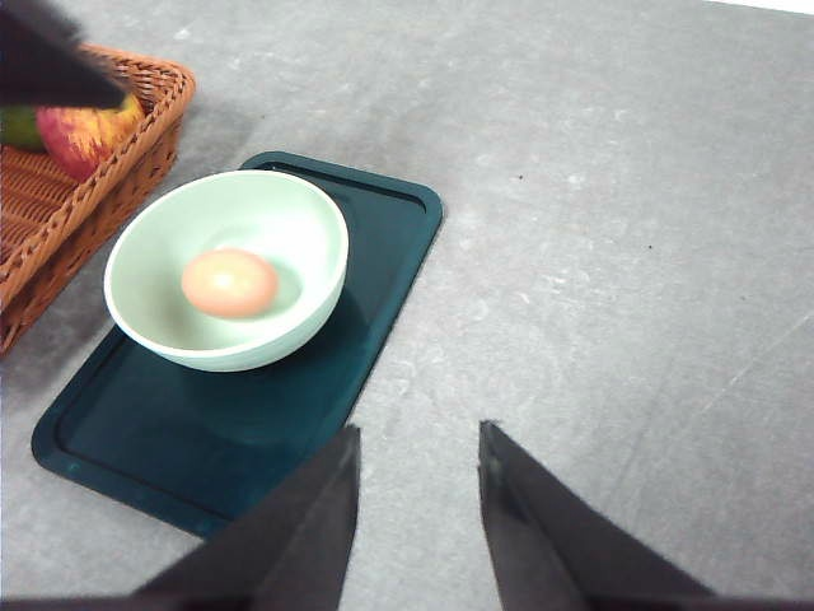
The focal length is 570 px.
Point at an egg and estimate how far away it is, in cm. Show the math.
Pixel: (229, 283)
Endpoints: (182, 283), (277, 283)
Apparent size = 277 − 182 = 95 px
Real size ≈ 5.4 cm
Distance from the camera = focal length × real size ÷ apparent size = 570 × 5.4 ÷ 95 = 32.4 cm
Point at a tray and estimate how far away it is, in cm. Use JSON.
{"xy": [380, 275], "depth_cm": 38.5}
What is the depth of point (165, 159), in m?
0.445
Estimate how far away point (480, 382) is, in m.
0.340
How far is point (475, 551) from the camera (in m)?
0.288
